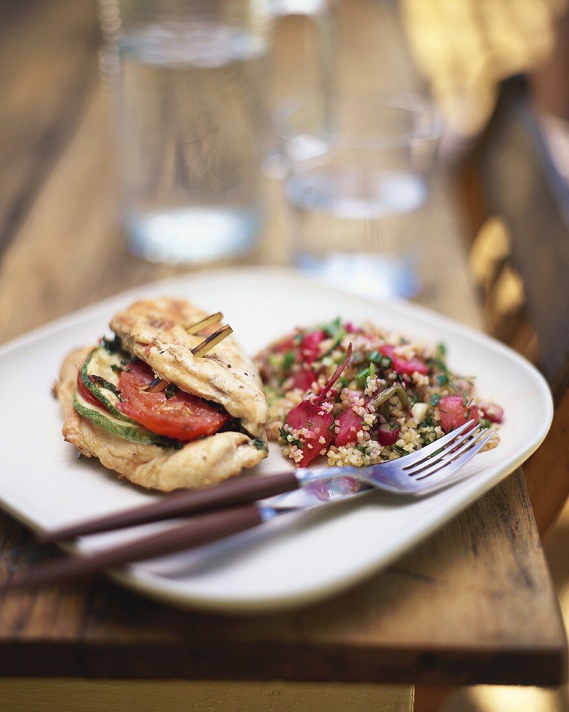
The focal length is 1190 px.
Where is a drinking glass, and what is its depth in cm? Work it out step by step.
Location: (361, 189)
Endpoints: (360, 98), (364, 294)
Apparent size = √((364 - 360)² + (294 - 98)²) = 196 px
True size ≈ 11.8 cm
Depth = focal length · true size / apparent size = 1190 · 11.8 / 196 = 71.6 cm
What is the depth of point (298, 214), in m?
0.713
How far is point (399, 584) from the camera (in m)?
0.455
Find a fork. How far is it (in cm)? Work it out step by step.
Location: (261, 488)
Endpoints: (37, 538), (485, 441)
Apparent size = √((485 - 37)² + (538 - 441)²) = 458 px
True size ≈ 17.6 cm
Depth = focal length · true size / apparent size = 1190 · 17.6 / 458 = 45.7 cm
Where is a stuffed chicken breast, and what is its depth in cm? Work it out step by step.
Location: (165, 399)
Endpoints: (63, 364), (265, 433)
Apparent size = √((265 - 63)² + (433 - 364)²) = 213 px
True size ≈ 8.8 cm
Depth = focal length · true size / apparent size = 1190 · 8.8 / 213 = 49.2 cm
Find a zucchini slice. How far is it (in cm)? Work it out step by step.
Location: (120, 424)
Endpoints: (73, 404), (178, 448)
Apparent size = √((178 - 73)² + (448 - 404)²) = 114 px
True size ≈ 4.6 cm
Depth = focal length · true size / apparent size = 1190 · 4.6 / 114 = 48.0 cm
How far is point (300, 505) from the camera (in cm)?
45.6
